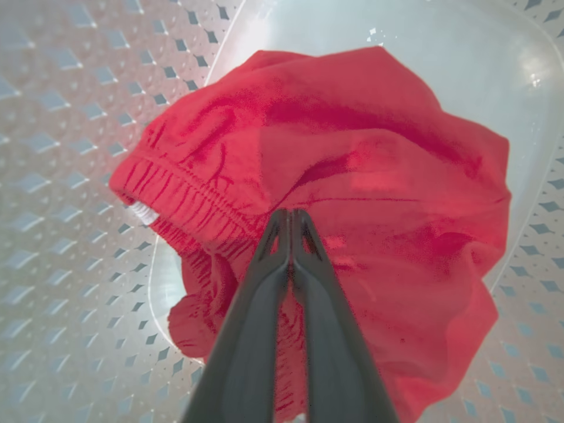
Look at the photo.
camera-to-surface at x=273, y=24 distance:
14.6 centimeters
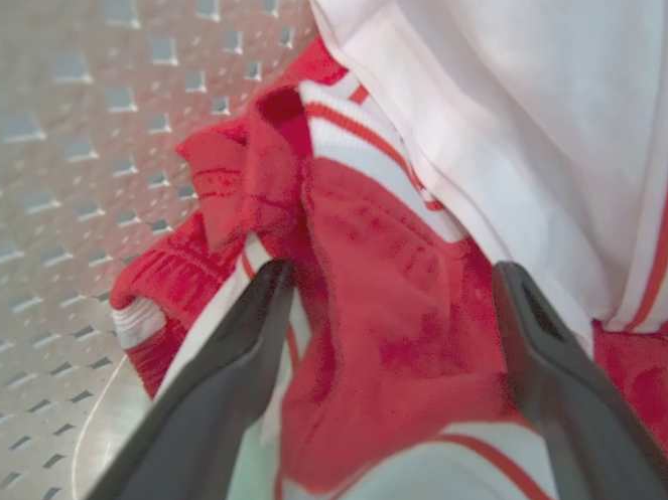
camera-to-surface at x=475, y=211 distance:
11.9 centimeters
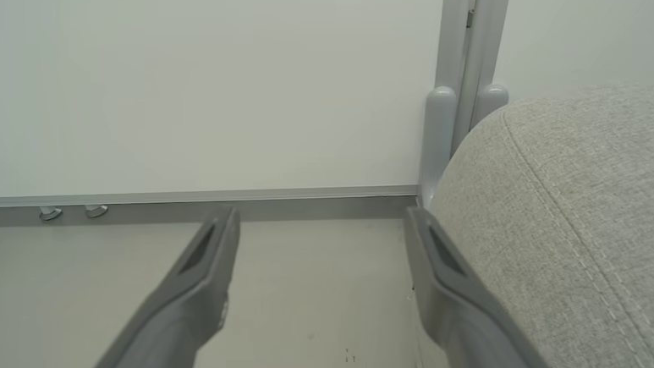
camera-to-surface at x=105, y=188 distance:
66.1 centimeters
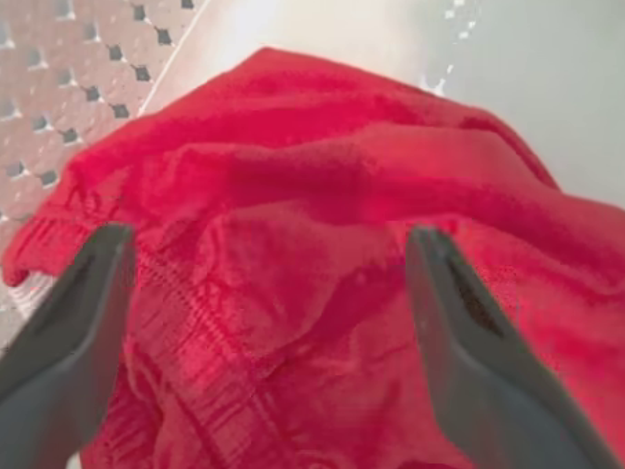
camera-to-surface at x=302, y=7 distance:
20.9 centimeters
